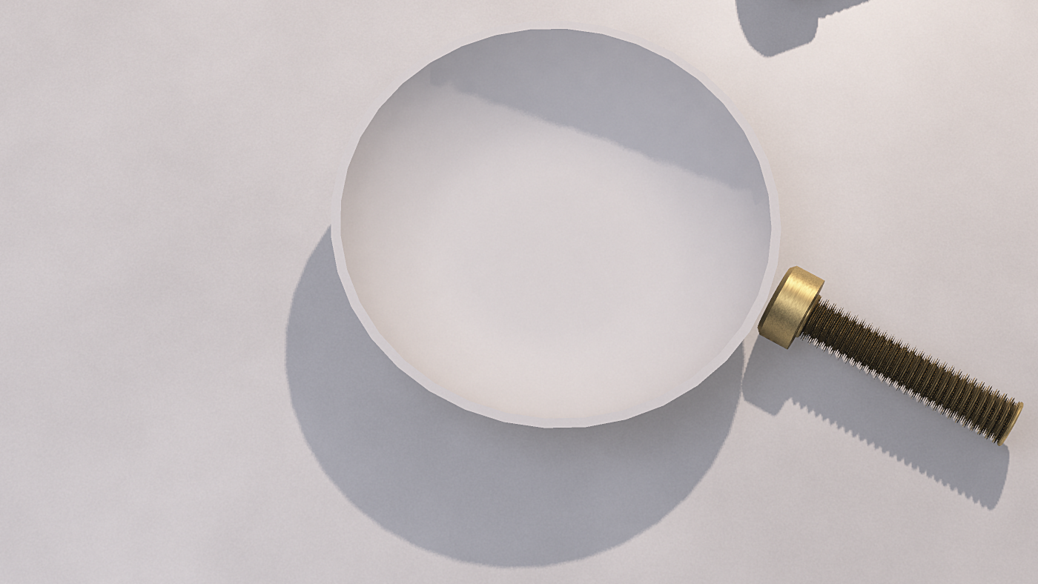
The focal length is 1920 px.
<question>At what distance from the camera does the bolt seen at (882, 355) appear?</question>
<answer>59.2 cm.</answer>
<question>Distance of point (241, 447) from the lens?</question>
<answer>59.5 cm.</answer>
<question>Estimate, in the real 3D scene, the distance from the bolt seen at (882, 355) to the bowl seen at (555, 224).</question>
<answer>11.3 cm.</answer>
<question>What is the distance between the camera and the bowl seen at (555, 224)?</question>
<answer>62.3 cm.</answer>
